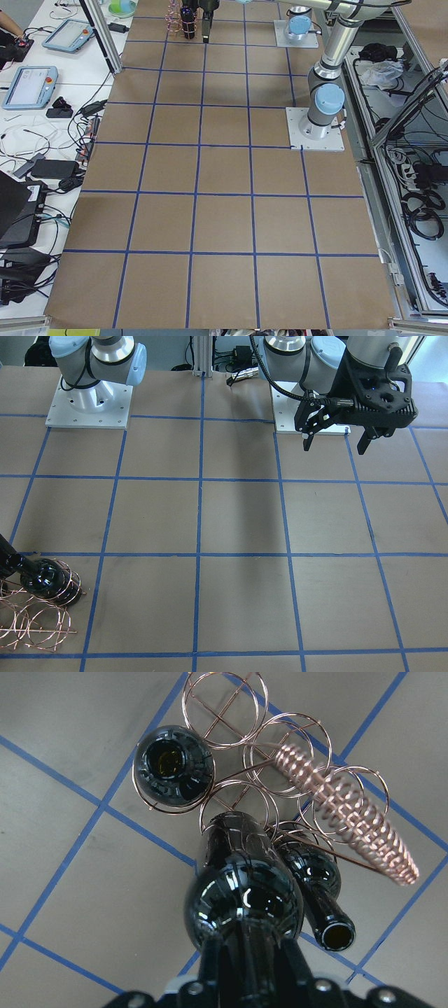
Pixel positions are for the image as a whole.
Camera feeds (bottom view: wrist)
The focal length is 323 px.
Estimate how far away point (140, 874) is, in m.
0.474
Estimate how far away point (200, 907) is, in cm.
17.4
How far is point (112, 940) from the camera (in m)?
0.493
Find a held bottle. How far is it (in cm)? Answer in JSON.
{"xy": [241, 896], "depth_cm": 16.9}
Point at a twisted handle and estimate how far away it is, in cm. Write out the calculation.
Location: (349, 812)
Endpoints: (333, 827), (367, 796)
Size in the image = √((367 − 333)² + (827 − 796)²) = 46 px
Physical size ≈ 2.0 cm
Distance = focal length × physical size / size in the image = 323 × 2.0 / 46 = 14.0 cm
